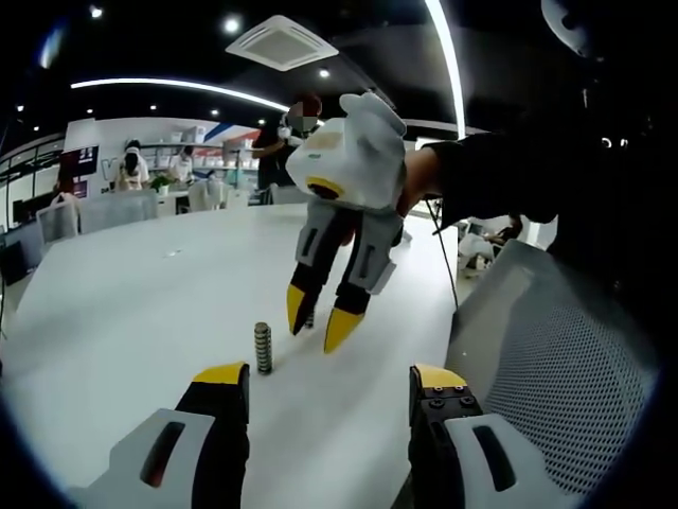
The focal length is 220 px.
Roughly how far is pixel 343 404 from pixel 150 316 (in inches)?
10.84

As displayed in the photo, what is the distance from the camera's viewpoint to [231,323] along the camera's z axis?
0.850 feet

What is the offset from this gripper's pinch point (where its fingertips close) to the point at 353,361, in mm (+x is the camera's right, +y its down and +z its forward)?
(15, 50, 116)

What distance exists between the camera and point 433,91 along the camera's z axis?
2831 mm

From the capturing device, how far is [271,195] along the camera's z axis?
62.32 inches

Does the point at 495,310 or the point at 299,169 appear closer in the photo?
the point at 299,169

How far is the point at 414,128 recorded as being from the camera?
4.099m

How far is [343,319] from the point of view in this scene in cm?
18.1

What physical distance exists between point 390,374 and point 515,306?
0.602ft

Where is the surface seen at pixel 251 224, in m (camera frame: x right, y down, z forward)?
(-0.337, -0.152, 0.837)

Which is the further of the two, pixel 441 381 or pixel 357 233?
pixel 357 233

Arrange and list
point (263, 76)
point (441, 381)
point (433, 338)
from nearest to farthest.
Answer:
point (441, 381), point (433, 338), point (263, 76)

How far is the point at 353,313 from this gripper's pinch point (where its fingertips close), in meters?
0.066

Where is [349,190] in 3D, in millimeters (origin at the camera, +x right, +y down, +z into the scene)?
(8, -47, 140)

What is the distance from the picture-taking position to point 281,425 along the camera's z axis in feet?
0.470

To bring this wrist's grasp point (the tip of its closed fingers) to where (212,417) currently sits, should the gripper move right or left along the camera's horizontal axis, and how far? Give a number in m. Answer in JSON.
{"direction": "left", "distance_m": 0.045}

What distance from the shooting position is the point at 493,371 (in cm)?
17.8

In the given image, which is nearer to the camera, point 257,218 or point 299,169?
point 299,169

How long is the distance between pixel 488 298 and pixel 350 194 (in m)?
0.287

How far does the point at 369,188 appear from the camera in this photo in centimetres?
13.6

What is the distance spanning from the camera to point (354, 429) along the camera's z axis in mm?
149

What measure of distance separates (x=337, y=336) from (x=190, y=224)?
0.856 meters

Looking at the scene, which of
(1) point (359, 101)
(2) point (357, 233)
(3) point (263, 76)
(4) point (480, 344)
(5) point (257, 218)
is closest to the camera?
(1) point (359, 101)

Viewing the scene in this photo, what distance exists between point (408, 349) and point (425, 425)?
0.683 feet

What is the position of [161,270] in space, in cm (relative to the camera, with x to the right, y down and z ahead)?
(-35.5, 1.7, 35.3)

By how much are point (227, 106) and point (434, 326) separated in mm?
5145

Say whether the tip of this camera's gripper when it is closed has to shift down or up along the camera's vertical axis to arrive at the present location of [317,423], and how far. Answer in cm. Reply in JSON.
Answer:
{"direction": "down", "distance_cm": 7.5}
